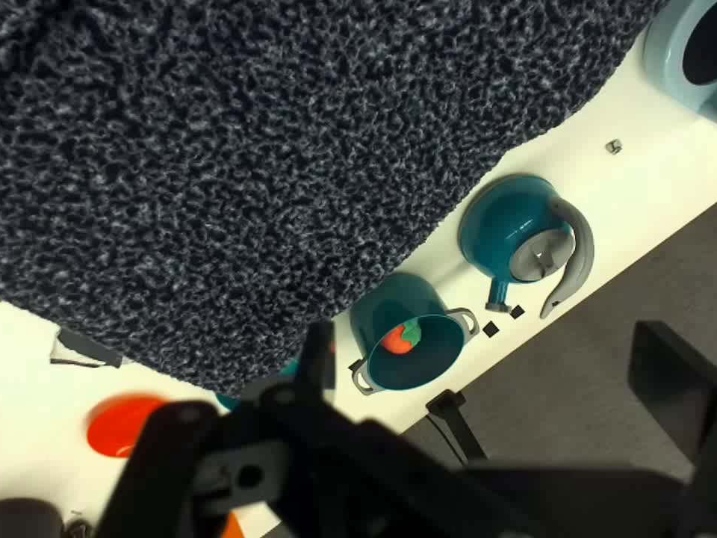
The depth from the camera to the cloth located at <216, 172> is four hundred ten millimetres.
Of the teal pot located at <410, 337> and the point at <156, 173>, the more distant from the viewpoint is the teal pot located at <410, 337>.
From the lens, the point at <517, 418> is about one thousand one hundred ninety-three millimetres away.
